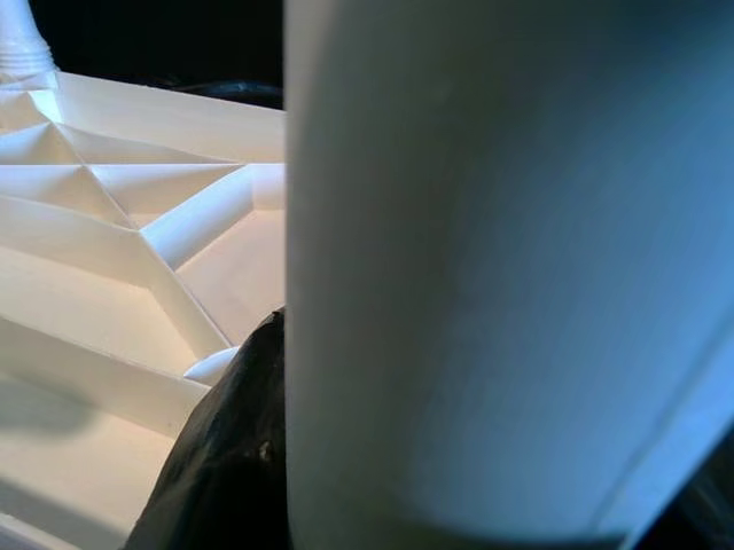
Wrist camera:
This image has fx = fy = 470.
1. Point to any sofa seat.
no sofa seat in view
